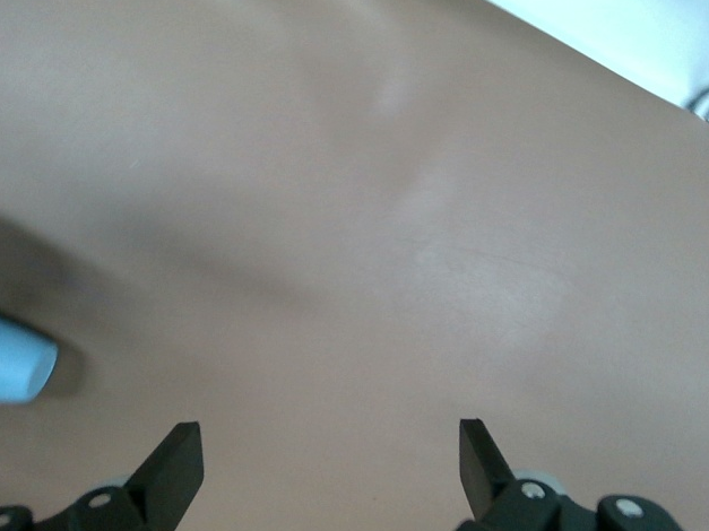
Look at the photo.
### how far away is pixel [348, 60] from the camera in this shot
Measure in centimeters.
It's about 42.8 centimeters away.

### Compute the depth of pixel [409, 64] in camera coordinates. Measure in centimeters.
Depth: 43.3 centimeters.

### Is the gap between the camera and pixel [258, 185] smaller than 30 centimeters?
No

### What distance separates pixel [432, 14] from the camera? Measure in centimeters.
Close to 43.1 centimeters.

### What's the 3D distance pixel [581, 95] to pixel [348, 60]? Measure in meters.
That's roughly 0.244 meters.

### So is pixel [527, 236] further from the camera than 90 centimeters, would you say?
No

